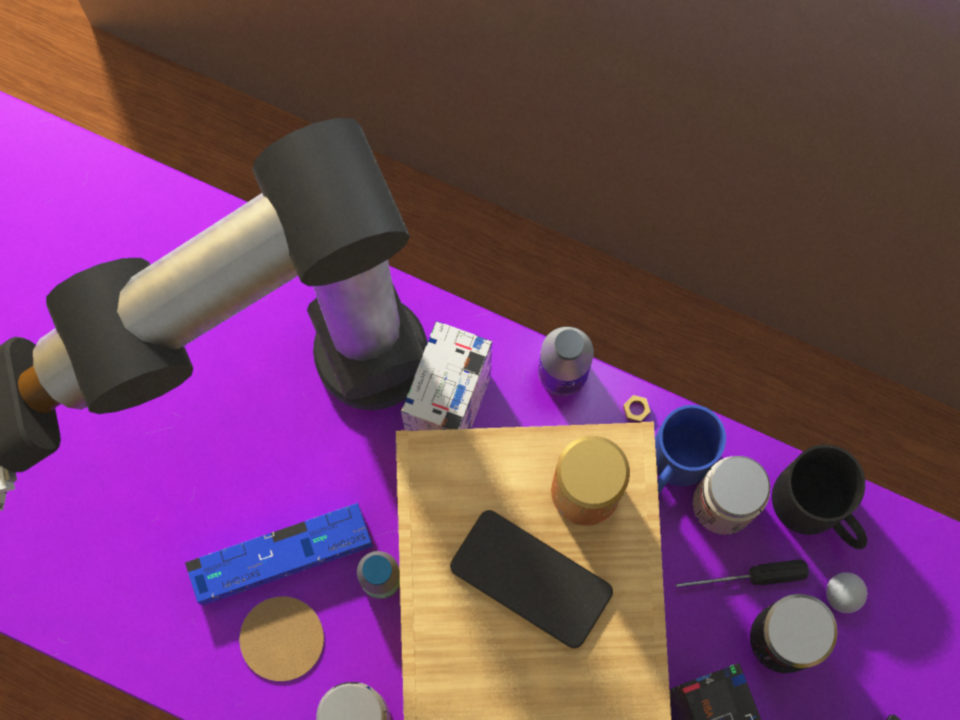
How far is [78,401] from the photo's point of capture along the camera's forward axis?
1.61 m

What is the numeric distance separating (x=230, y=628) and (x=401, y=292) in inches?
16.15

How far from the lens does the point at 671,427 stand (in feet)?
6.70

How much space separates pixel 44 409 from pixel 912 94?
0.92 m

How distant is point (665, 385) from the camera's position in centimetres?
284.9

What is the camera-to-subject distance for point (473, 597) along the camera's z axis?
1.77m

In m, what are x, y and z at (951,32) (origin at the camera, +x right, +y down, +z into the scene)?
(0.438, -0.304, 1.746)

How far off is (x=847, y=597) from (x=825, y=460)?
146 millimetres

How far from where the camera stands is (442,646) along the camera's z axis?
1.76m

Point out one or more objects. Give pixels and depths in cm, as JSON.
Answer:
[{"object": "box", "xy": [448, 381], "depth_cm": 188.6}, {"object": "ball", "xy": [846, 592], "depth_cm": 196.6}]

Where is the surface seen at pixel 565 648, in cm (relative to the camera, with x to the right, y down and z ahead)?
(8.0, 27.0, 175.8)

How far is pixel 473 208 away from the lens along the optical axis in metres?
2.91

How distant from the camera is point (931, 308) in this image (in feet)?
8.12

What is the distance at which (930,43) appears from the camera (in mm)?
1784

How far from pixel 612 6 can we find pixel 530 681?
0.74 meters

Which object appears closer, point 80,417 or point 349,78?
point 80,417

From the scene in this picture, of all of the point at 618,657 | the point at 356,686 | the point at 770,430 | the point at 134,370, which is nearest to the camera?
the point at 134,370

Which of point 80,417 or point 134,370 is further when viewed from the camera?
point 80,417
